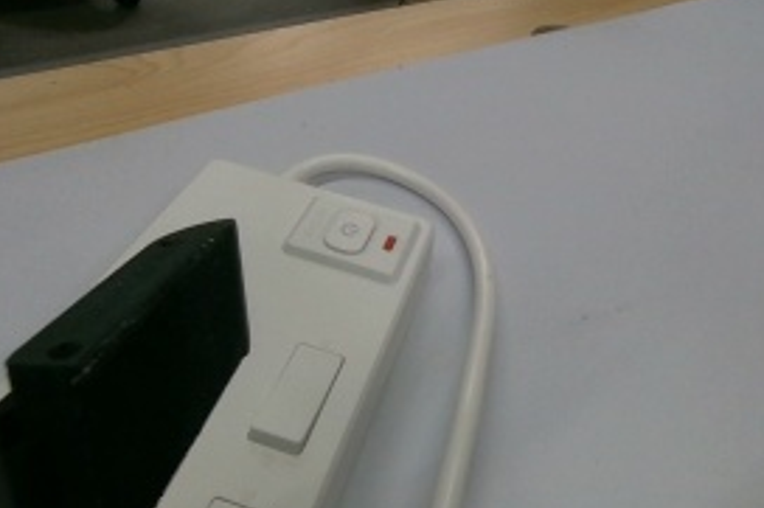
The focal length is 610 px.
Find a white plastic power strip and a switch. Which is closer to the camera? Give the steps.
White plastic power strip: at (335, 254), depth ≈ 19.2 cm
Switch: at (285, 419), depth ≈ 15.2 cm
Compare the depths: 15.2 < 19.2
Closer: switch
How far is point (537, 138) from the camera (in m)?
0.298
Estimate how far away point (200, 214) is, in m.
0.199
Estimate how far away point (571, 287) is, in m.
0.231
